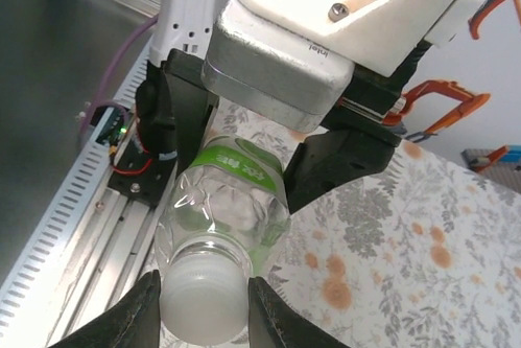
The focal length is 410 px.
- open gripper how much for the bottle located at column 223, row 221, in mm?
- Around 56 mm.
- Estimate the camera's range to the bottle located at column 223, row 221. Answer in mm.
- Around 174 mm.
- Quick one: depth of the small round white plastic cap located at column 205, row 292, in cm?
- Around 13.8 cm.
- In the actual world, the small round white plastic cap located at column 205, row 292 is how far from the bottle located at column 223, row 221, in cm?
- Around 4.4 cm.
